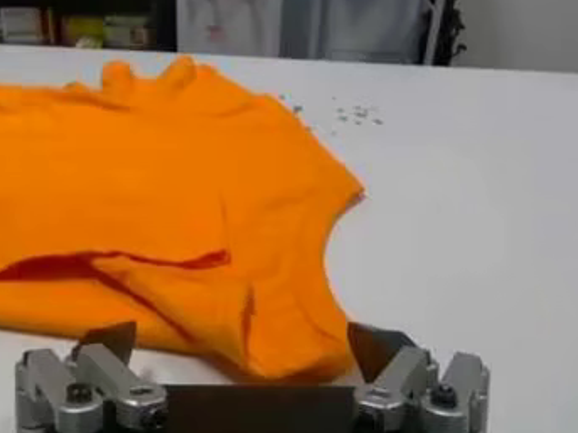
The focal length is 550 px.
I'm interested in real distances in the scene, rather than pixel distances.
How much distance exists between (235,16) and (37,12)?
750mm

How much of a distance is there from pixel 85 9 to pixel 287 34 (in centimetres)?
71.1

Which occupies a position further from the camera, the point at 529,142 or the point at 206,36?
the point at 206,36

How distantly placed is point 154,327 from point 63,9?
6.276 ft

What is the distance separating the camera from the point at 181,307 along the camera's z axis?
0.242 m

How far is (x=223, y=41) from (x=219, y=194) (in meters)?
1.351

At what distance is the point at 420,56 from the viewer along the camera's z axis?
6.239 ft

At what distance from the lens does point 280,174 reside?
370 millimetres

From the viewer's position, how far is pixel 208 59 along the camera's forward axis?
1.957ft

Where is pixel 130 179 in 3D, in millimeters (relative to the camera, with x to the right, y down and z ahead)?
(-104, -24, 350)

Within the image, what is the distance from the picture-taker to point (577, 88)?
0.577 meters

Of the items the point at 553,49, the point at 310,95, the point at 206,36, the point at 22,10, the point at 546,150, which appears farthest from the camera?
the point at 553,49

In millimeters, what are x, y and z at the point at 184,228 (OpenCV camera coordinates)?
(-59, 7, 304)

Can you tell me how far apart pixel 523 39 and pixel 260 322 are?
77.79 inches

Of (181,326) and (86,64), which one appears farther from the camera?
(86,64)

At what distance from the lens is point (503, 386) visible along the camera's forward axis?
23.9 cm

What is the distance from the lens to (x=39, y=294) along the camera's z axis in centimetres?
25.4

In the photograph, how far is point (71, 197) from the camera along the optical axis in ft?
1.073

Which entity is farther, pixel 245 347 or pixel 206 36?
pixel 206 36

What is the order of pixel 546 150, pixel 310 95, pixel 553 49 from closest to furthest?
pixel 546 150, pixel 310 95, pixel 553 49

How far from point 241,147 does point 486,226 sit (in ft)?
0.561

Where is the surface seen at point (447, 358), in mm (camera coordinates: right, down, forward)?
(67, 61, 249)

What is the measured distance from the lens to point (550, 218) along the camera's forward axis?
1.178 feet
